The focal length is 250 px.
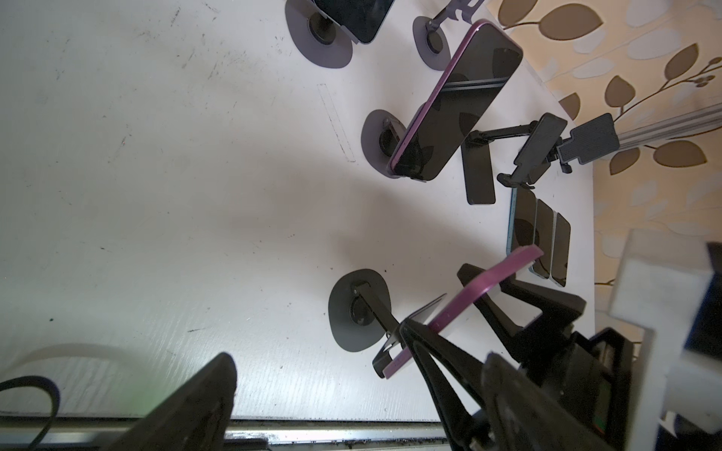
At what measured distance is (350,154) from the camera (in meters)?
0.303

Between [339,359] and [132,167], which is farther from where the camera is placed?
[339,359]

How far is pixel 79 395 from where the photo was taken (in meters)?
0.168

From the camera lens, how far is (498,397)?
0.085m

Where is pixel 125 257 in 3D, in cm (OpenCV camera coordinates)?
(-17.5, 2.3, 18.8)

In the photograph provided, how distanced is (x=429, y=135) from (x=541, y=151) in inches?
8.24

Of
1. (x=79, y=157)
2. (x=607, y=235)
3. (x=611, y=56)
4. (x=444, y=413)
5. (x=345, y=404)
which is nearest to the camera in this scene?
(x=444, y=413)

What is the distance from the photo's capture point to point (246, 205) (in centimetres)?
23.6

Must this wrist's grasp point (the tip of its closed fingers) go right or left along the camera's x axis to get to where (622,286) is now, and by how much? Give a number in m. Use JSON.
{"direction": "right", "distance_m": 0.102}

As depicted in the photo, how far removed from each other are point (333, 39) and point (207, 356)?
1.101 ft

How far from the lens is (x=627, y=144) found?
74.6 centimetres

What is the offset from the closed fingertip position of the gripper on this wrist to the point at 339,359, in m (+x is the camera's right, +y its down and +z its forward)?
(-0.022, 0.083, 0.173)

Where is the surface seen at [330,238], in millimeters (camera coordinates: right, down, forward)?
(-33, 14, 277)

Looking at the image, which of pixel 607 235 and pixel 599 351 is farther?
pixel 607 235

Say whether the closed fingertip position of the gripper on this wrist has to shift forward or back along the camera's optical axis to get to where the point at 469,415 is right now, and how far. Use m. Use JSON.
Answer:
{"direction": "forward", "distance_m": 0.053}

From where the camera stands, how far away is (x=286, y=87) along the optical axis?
0.881 feet

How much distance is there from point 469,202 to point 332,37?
29.7 centimetres

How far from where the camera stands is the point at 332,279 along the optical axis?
0.897 feet

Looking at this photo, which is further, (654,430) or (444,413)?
(444,413)

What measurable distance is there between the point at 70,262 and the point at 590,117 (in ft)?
3.514

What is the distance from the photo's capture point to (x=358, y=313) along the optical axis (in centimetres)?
27.9

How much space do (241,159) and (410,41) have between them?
1.024ft

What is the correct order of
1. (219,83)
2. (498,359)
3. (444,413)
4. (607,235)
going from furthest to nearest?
1. (607,235)
2. (219,83)
3. (444,413)
4. (498,359)

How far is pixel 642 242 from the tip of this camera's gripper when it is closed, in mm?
120

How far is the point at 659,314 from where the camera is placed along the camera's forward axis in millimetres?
91

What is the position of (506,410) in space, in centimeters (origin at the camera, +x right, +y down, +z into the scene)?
(4.6, 5.5, 8.0)

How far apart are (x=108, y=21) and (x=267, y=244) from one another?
20.4cm
